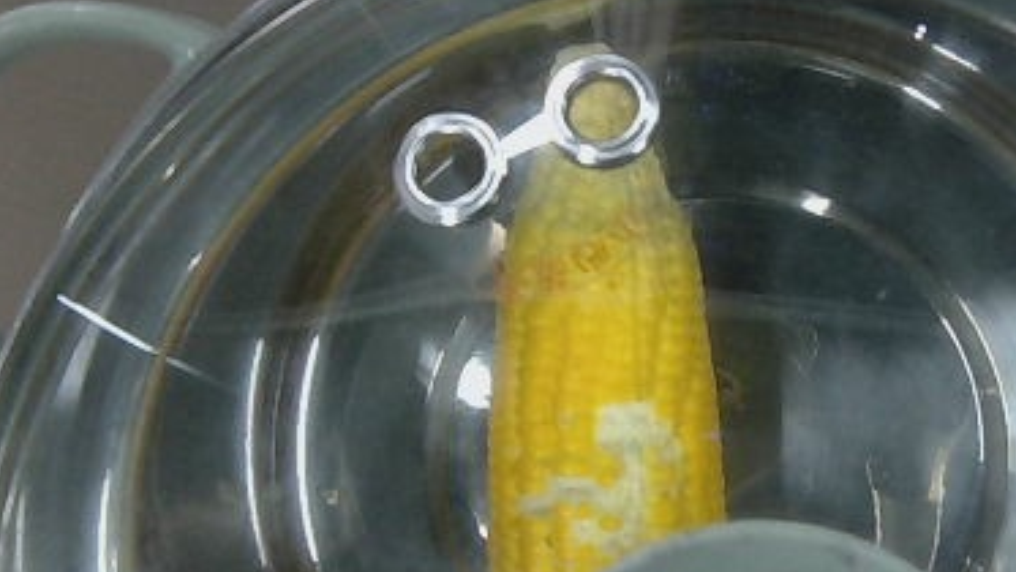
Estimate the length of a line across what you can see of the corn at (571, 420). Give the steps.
Real span ≈ 4.4 cm
Endpoints: (491, 420), (717, 420)
Span in the image = 717 − 491 = 226 px
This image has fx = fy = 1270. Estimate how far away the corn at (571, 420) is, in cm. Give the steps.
Depth = focal length × real span ÷ span in the image = 1270 × 4.4 ÷ 226 = 24.7 cm
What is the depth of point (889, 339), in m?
0.270
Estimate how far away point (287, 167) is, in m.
0.202
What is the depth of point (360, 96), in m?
0.197
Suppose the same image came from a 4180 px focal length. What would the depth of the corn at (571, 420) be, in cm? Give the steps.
Depth = focal length × real span ÷ span in the image = 4180 × 4.4 ÷ 226 = 81.4 cm
